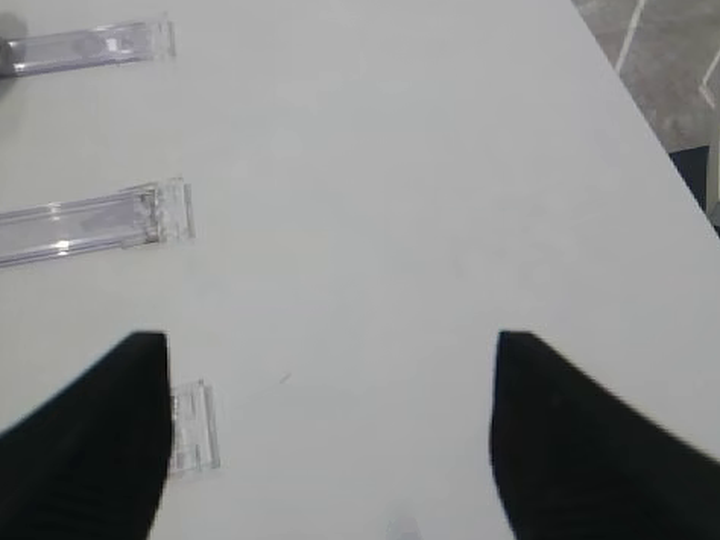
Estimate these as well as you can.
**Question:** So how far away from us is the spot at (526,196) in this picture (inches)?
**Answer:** 15.9 inches.

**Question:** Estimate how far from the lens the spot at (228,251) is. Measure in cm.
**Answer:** 38.3 centimeters.

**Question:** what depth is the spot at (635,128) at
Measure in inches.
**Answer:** 17.1 inches.

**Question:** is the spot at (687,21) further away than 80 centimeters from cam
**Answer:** Yes.

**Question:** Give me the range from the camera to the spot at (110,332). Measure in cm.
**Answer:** 35.7 centimeters.

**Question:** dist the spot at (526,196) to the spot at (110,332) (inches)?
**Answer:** 8.9 inches.

